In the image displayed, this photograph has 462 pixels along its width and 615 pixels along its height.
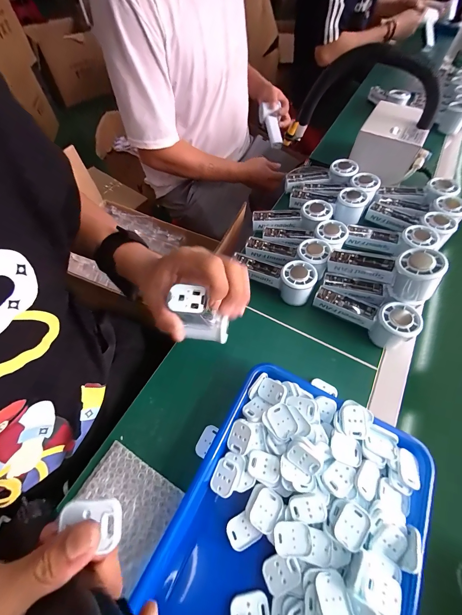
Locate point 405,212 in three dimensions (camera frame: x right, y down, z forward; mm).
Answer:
(348, -190, 518)

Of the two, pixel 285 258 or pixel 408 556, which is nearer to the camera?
pixel 408 556

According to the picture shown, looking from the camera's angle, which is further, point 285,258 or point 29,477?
point 285,258

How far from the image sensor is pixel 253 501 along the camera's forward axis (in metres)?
0.308

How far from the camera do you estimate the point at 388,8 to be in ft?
3.310

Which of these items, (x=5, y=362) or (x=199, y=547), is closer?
(x=5, y=362)

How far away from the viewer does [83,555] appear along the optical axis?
147 millimetres

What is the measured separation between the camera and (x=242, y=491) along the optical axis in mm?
317

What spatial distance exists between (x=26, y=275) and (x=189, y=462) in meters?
0.285

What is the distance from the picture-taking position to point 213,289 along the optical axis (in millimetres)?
235

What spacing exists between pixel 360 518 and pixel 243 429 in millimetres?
154

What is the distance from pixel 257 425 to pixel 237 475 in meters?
0.062

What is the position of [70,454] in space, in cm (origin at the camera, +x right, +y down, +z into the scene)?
(-21.3, 19.4, 34.4)

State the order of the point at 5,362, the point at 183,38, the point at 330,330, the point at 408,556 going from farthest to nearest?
the point at 183,38, the point at 330,330, the point at 408,556, the point at 5,362

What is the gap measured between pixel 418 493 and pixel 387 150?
0.615 metres

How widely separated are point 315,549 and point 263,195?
846mm

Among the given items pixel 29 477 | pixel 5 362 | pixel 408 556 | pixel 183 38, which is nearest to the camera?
pixel 5 362

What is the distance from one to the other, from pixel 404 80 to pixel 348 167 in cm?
41.7

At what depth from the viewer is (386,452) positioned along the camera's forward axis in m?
0.319

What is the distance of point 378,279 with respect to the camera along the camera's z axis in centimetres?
39.9

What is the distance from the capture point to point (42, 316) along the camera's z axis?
0.841ft

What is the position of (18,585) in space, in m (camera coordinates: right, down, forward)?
(-0.116, 0.151, 0.141)

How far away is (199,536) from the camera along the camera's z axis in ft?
0.984
